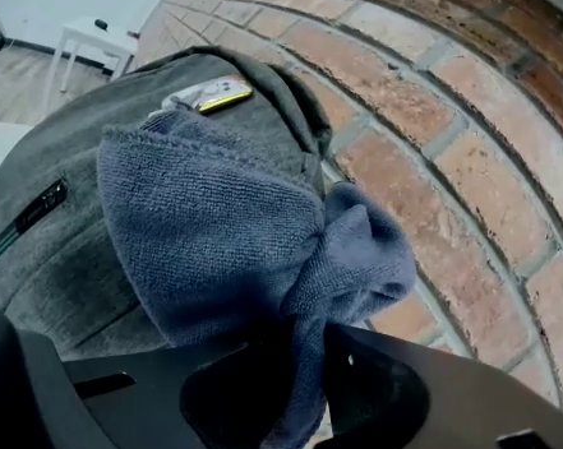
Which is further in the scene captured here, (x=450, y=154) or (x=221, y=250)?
(x=450, y=154)

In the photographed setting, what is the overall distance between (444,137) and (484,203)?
0.192 ft

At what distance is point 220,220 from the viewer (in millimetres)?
78

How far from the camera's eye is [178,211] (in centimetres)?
7.3

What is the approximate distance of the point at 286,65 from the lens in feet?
0.641

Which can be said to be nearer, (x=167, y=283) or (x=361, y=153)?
(x=167, y=283)

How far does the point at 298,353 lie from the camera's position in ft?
0.284

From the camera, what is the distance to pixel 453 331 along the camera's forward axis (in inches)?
3.95

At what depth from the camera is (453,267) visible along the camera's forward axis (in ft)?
0.345

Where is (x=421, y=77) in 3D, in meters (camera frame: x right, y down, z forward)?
(0.114, -0.129, 0.115)

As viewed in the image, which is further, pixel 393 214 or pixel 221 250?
pixel 393 214

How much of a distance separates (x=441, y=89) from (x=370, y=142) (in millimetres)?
77

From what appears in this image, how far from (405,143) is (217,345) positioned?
0.578ft

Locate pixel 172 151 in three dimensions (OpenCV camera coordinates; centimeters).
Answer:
(-4.3, -2.8, 7.0)

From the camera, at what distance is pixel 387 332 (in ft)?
0.428

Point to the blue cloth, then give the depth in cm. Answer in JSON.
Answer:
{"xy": [222, 245], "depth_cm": 7.9}

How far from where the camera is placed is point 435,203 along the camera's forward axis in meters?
0.114

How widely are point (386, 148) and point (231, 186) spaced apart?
0.419 feet
